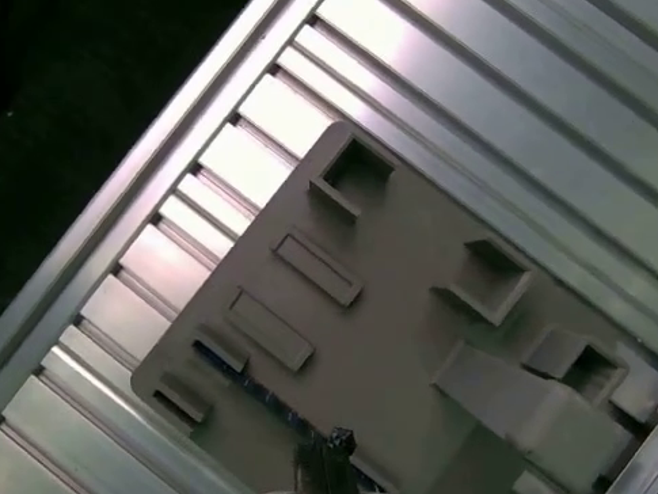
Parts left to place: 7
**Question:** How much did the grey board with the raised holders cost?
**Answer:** I can't tell what the board cost from this photo.

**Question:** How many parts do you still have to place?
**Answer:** 7 parts

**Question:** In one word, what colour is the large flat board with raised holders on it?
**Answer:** Grey

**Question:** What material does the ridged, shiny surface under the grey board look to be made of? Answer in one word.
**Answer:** Metal

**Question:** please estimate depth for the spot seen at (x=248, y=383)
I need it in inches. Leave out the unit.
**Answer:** 11.9

